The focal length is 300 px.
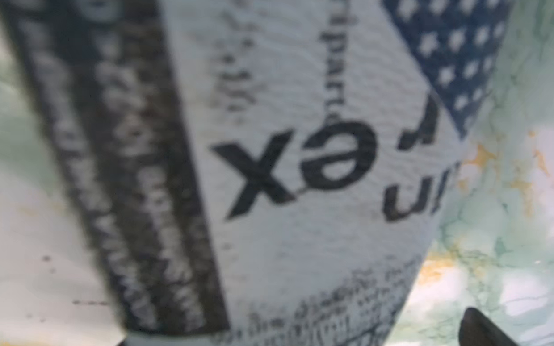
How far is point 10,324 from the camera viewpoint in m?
0.092

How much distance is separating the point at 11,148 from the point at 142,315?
4.1cm

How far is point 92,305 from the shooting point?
9.4 cm

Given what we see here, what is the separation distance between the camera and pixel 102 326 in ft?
0.326

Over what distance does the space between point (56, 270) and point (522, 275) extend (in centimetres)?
18.8

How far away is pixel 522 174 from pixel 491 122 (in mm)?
32

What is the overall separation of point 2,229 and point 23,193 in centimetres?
1.1

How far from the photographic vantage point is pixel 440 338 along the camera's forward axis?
0.155 meters

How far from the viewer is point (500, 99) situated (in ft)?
0.264

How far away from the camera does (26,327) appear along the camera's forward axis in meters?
0.093

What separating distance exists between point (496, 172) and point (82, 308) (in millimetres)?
135

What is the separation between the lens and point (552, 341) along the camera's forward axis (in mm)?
201

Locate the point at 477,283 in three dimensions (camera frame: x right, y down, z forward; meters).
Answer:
(0.095, 0.048, 0.134)

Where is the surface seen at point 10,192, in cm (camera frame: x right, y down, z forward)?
(-5.6, 0.3, 7.1)

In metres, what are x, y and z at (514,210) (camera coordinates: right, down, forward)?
(0.095, 0.014, 0.111)

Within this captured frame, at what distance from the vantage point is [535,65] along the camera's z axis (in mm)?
76

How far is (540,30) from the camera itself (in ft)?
0.232

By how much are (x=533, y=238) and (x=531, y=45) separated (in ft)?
0.300
